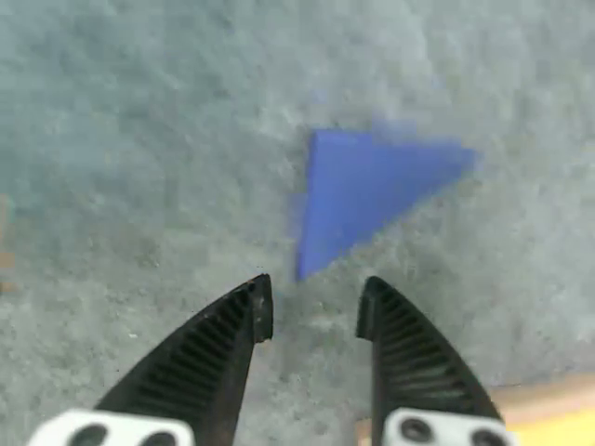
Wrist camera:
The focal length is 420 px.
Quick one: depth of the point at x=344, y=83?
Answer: 13.3 cm
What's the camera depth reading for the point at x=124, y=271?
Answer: 14.9 cm
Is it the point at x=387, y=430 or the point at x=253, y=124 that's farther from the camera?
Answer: the point at x=253, y=124
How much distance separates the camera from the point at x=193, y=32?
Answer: 12.4 cm
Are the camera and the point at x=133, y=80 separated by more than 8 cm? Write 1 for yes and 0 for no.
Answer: 1
